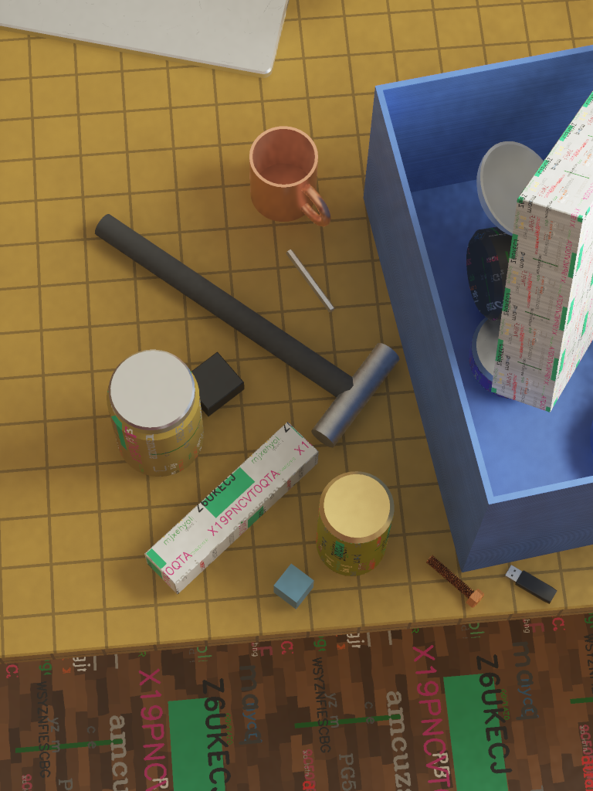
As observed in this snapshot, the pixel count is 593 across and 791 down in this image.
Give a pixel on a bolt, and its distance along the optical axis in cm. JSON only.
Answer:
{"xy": [456, 582], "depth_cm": 161.3}

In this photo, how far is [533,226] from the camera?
134.1cm

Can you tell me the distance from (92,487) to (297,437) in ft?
0.66

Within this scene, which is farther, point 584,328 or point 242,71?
point 242,71

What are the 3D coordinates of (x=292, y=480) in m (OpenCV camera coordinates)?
(-0.004, 0.080, 1.635)

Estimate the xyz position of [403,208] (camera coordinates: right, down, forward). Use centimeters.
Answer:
(9.5, -16.6, 154.0)

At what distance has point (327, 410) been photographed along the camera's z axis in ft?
5.45

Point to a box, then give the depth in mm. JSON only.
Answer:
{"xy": [232, 507], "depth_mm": 1609}

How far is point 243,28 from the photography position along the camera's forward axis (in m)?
1.82

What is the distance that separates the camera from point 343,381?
5.465 feet

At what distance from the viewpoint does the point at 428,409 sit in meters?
1.63

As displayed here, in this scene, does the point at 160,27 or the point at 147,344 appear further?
the point at 160,27

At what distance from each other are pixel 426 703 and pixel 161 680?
36.2 centimetres

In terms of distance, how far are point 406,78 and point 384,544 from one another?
1.723ft

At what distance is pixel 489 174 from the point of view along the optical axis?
162.5 centimetres

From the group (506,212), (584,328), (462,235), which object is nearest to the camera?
(584,328)

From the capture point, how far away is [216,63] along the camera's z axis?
5.913 ft

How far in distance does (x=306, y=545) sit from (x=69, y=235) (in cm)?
39.9

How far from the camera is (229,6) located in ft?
5.99
